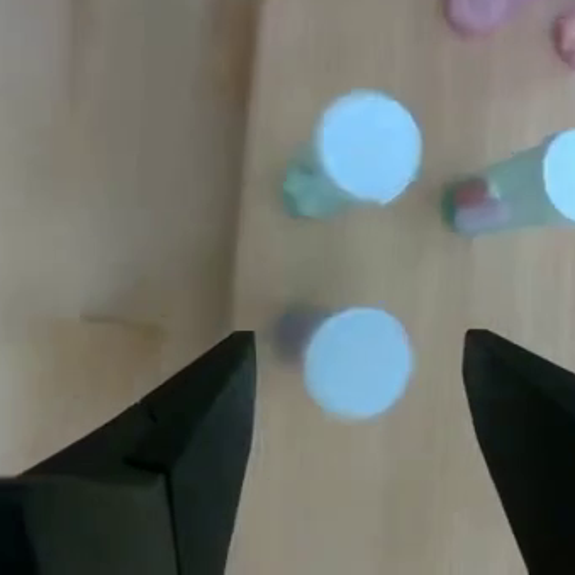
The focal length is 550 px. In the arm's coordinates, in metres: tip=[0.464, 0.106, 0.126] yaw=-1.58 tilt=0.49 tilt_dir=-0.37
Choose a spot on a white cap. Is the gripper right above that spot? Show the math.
White cap: pixel (358, 360)
Spot straight below the gripper: (348, 352)
Gap right in the picture ≈ 0.003 m
Gap up in the picture ≈ -0.002 m
Picture right, in the arm's axes = (cos(yaw), sin(yaw)) = (cos(-1.58), sin(-1.58)) = (-0.009, -1.000)
Picture up, in the arm's axes = (-sin(yaw), cos(yaw)) = (1.000, -0.009)
Move = gap right × picture right + gap up × picture up = 0.003 × (-0.009, -1.000) + (-0.002) × (1.000, -0.009) = (-0.002, -0.003) m
Target = tip + move = (0.464, 0.106) + (-0.002, -0.003) = (0.462, 0.103) m
Length of the move = √((-0.002)² + (-0.003)²) = 0.004 m
Lined up (within 0.02 m)? 0.004 < 0.02, so yes
